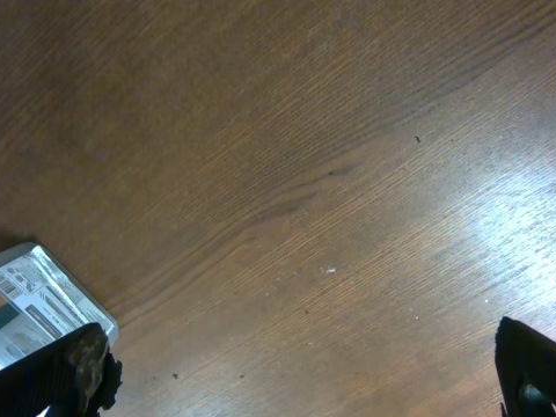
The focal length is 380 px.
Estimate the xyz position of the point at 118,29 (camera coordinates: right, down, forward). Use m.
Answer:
(-0.113, -0.127, 0.268)

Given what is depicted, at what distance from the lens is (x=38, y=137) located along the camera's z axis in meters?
0.293

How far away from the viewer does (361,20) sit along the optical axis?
0.257 m

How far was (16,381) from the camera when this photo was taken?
0.066m

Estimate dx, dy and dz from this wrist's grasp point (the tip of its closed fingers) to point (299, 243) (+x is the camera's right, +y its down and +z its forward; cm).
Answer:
(1.5, -0.6, 21.0)

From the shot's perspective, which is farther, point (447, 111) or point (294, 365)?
point (294, 365)

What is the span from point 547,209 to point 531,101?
8.5cm

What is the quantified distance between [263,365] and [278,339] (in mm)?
31

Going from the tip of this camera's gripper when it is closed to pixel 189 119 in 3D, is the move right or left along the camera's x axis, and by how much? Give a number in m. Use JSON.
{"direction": "left", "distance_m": 0.068}

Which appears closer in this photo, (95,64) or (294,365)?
(95,64)

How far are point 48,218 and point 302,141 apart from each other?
0.714 ft

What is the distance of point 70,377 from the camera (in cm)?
7.5

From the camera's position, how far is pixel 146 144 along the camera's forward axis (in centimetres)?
29.0

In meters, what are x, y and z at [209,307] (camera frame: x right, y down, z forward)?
(-0.059, 0.085, 0.326)

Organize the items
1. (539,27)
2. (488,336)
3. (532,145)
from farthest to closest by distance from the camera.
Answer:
1. (488,336)
2. (532,145)
3. (539,27)

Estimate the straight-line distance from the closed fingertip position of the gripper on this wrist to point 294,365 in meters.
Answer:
0.266

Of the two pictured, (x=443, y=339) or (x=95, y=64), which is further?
(x=443, y=339)

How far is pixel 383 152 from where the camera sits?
0.281 meters

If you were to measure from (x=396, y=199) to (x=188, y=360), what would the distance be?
9.15 inches

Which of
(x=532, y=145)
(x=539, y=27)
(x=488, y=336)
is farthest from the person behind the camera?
(x=488, y=336)

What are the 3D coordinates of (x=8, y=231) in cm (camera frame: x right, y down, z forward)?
(-22.5, 1.9, 31.7)

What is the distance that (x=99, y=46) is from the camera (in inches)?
10.71

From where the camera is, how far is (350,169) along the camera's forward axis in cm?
28.6

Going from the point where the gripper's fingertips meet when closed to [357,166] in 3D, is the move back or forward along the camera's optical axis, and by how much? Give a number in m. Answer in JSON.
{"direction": "forward", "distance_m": 0.190}

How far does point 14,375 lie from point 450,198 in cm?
28.7

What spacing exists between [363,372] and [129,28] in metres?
0.338

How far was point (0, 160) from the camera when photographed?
30.0 cm
